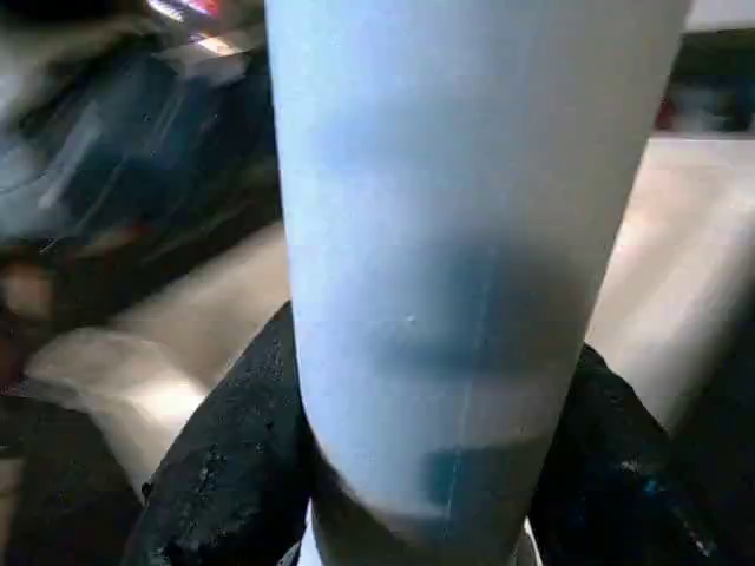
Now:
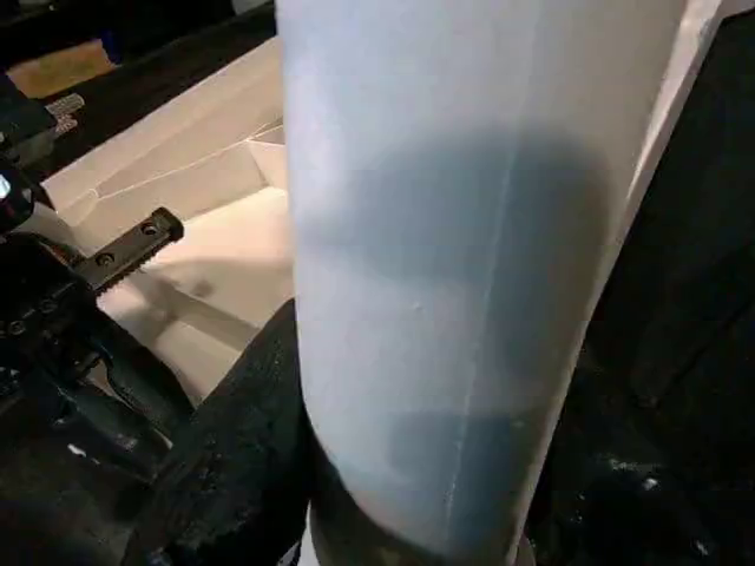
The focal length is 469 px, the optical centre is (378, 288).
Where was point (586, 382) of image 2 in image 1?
on the gripper
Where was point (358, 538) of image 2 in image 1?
on the gripper
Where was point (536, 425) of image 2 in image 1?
on the gripper
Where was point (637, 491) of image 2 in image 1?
on the gripper
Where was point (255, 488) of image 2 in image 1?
on the gripper
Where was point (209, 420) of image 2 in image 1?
on the gripper
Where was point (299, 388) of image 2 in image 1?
on the gripper
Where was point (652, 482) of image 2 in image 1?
on the gripper
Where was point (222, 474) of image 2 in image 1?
on the gripper
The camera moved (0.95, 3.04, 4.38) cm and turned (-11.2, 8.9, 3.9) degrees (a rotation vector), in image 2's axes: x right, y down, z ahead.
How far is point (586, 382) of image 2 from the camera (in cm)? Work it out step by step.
Match in image 1: it moves with the camera, so can't triangulate
Depth: about 7.3 cm
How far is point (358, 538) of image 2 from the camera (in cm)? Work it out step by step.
Match in image 1: it moves with the camera, so can't triangulate
Depth: about 7.5 cm
